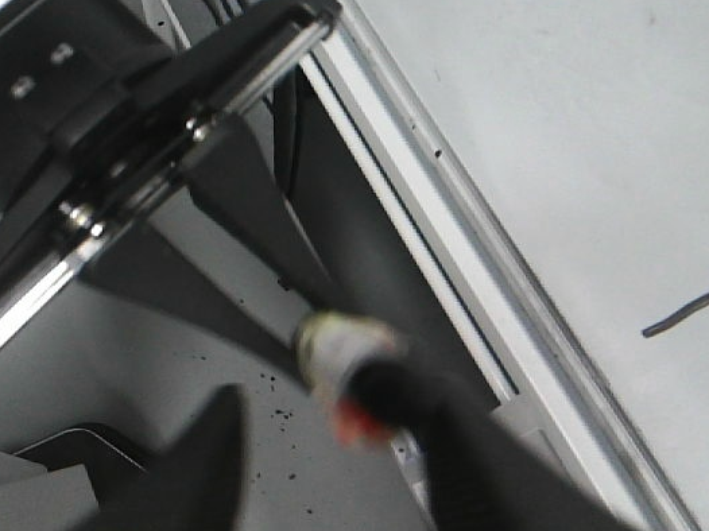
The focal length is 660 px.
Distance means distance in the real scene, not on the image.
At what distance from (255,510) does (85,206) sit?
97.5cm

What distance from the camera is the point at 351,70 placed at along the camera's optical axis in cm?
39.4

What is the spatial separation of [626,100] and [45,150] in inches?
6.53

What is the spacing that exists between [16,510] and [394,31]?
2.060 feet

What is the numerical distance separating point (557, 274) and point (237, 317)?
151 millimetres

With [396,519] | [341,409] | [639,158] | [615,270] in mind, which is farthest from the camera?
[396,519]

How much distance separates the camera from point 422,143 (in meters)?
0.331

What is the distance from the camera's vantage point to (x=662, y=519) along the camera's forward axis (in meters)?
0.273

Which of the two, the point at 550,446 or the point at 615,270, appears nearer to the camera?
the point at 615,270

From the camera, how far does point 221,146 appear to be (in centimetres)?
17.8

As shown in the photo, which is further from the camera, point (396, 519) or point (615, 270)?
point (396, 519)

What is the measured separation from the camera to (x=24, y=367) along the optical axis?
109.6 centimetres

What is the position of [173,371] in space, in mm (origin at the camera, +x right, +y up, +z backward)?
(-310, -180, -1126)

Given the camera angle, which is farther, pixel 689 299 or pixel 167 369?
pixel 167 369

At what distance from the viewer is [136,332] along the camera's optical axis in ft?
3.762

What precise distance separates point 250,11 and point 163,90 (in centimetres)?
3.9

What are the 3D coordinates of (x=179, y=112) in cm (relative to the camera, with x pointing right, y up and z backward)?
(-4.7, 4.1, -17.6)

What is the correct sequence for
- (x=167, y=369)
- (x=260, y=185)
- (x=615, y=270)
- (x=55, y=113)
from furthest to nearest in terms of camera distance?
1. (x=167, y=369)
2. (x=615, y=270)
3. (x=260, y=185)
4. (x=55, y=113)

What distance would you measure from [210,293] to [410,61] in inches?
7.40

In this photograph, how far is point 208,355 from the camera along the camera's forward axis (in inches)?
45.11

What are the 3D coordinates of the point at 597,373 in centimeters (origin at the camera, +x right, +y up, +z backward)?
(10.0, -4.5, -27.8)

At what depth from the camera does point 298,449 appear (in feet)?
3.612

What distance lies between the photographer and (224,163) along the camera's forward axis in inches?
7.01
